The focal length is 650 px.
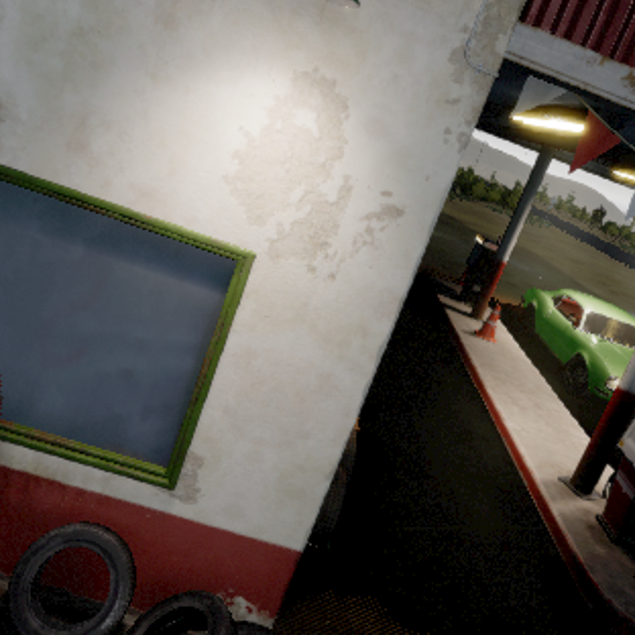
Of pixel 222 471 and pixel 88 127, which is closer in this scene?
pixel 88 127

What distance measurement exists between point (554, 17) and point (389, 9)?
881 mm

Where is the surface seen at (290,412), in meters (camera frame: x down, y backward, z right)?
(0.55, -4.00, -0.15)

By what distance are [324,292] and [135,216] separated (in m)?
1.12

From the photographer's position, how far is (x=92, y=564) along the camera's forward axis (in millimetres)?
4374

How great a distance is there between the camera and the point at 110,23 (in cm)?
328

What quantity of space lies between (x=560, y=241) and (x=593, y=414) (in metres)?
36.2

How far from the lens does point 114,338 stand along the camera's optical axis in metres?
3.92

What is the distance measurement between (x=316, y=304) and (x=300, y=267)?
24 cm

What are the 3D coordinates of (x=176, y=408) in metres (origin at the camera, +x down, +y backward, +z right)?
(0.52, -4.06, -0.84)

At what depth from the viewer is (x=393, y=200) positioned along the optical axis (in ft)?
11.7

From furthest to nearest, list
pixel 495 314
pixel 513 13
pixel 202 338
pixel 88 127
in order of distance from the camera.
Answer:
1. pixel 495 314
2. pixel 202 338
3. pixel 88 127
4. pixel 513 13

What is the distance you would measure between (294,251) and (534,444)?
6.22 m

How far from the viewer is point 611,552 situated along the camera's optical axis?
6824 mm

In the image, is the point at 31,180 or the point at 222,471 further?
the point at 222,471

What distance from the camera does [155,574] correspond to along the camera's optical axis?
4.39 metres

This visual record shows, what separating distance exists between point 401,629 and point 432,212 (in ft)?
11.0

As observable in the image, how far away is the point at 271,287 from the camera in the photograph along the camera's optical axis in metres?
3.74

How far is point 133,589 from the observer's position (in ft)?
13.4

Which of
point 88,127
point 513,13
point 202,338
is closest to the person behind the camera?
point 513,13

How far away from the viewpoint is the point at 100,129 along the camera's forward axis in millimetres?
3463

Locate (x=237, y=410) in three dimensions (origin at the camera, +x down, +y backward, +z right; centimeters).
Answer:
(53, -400, -47)

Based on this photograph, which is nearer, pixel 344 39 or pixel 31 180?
pixel 344 39
